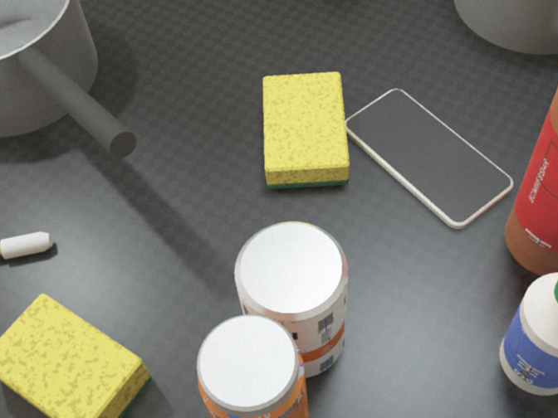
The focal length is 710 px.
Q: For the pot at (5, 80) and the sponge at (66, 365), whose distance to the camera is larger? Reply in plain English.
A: Probably the pot.
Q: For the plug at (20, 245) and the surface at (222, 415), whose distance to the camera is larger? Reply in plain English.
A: Probably the plug at (20, 245).
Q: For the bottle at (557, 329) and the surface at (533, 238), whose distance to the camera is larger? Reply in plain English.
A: Probably the surface at (533, 238).
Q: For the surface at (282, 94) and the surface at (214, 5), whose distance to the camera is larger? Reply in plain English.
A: Probably the surface at (214, 5).
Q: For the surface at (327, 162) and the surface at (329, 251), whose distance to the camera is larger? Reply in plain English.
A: Probably the surface at (327, 162).
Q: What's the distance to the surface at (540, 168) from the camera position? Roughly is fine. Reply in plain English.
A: About 0.49 m from the camera.
